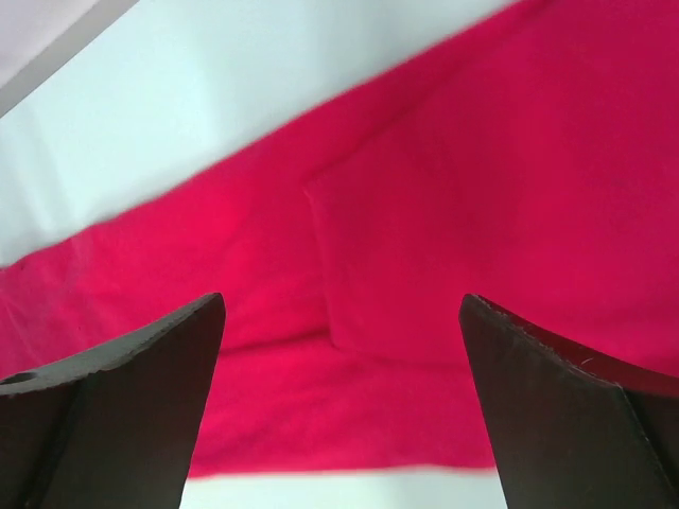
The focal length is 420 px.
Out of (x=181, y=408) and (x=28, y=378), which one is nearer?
(x=28, y=378)

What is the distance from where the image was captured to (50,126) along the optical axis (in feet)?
1.074

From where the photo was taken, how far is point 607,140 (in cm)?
18.4

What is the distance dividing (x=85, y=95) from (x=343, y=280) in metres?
0.243

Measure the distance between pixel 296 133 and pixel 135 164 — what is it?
5.36 inches

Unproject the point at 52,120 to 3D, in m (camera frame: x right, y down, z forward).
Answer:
(-0.231, -0.109, 0.325)

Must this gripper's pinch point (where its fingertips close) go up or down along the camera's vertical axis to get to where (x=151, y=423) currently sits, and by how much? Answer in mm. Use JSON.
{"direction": "down", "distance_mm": 22}

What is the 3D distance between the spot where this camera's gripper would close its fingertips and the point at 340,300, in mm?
101

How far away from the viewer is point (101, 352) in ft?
0.300

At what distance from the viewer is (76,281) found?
33.9 centimetres

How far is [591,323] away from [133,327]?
12.33 inches

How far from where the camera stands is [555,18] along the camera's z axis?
18.2 centimetres

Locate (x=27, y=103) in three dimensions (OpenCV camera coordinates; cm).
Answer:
(-25.8, -12.6, 33.4)

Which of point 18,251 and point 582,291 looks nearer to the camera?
point 582,291

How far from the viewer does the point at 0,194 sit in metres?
0.367

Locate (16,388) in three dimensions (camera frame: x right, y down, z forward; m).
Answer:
(-0.054, 0.021, 0.067)

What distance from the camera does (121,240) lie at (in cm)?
31.1

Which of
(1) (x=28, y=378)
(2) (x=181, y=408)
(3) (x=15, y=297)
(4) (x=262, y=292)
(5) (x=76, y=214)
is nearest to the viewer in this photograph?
(1) (x=28, y=378)

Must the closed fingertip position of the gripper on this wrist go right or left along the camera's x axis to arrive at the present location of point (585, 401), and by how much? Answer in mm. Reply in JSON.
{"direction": "right", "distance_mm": 44}

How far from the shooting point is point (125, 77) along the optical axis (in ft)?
0.947

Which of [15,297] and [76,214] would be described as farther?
[15,297]

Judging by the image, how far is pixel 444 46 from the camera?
0.204 m

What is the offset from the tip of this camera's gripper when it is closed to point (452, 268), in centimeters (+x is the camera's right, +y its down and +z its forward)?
(5.9, -1.1, 7.1)

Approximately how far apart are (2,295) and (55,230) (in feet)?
0.356

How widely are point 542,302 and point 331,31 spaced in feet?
0.600

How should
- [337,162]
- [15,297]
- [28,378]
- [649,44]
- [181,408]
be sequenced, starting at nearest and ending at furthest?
[28,378] < [181,408] < [649,44] < [337,162] < [15,297]

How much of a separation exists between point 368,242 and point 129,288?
0.656 feet
